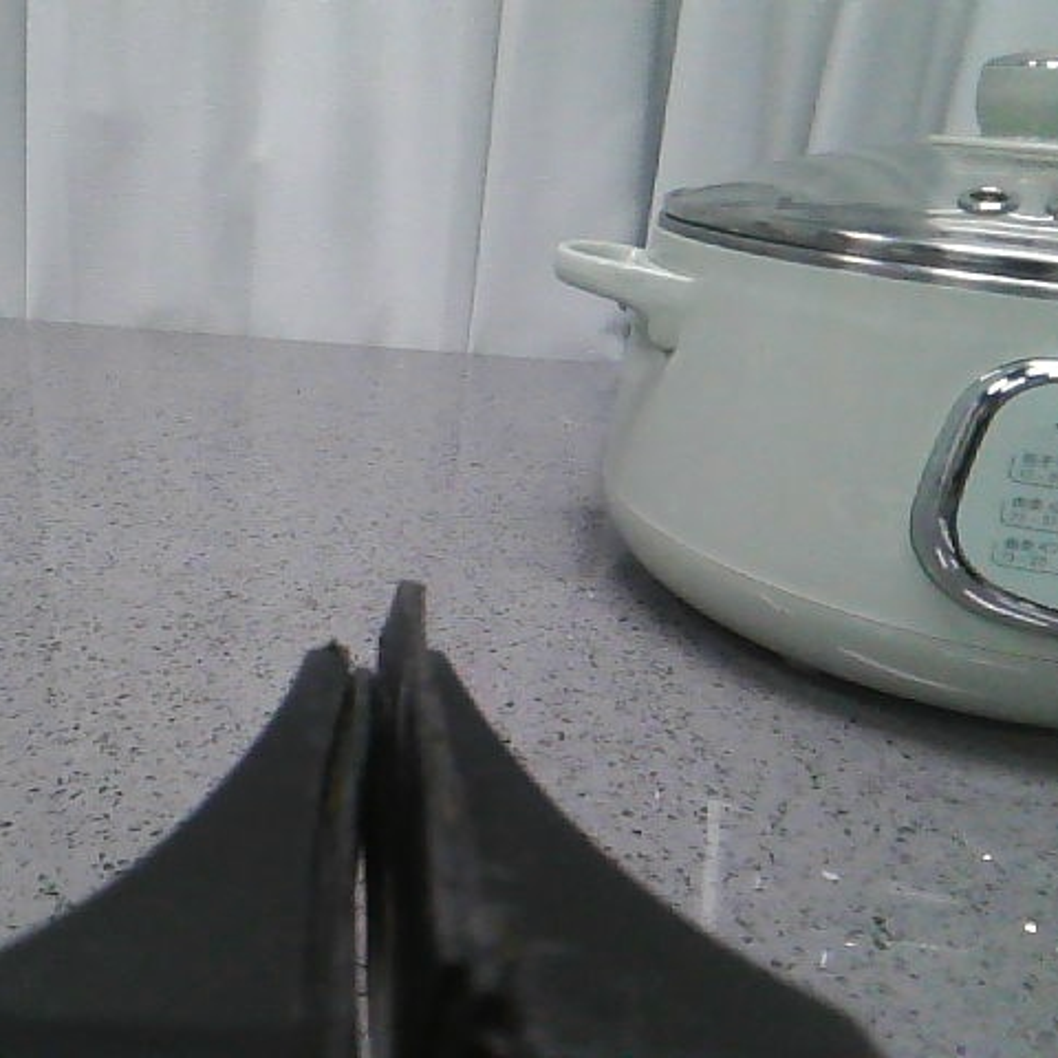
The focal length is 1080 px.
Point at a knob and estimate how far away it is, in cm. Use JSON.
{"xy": [1030, 93], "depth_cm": 35.0}
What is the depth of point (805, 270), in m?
0.31
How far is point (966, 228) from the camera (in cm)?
29.6
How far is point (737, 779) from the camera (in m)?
0.29
